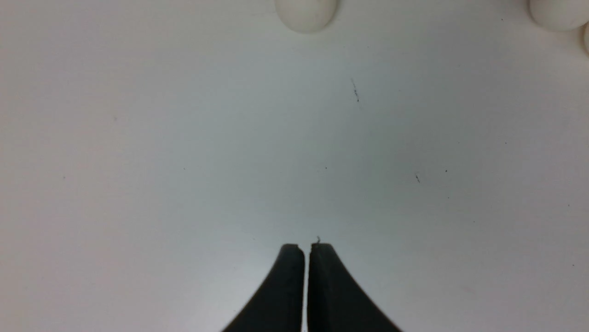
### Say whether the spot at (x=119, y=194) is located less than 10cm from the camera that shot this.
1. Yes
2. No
2.

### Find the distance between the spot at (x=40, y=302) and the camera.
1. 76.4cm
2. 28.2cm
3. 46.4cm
2.

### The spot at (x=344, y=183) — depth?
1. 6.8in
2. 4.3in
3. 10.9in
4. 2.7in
3.

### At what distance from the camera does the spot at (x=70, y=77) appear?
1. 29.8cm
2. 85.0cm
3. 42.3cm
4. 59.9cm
1.

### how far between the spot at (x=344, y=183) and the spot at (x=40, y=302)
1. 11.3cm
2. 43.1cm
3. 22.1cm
3.

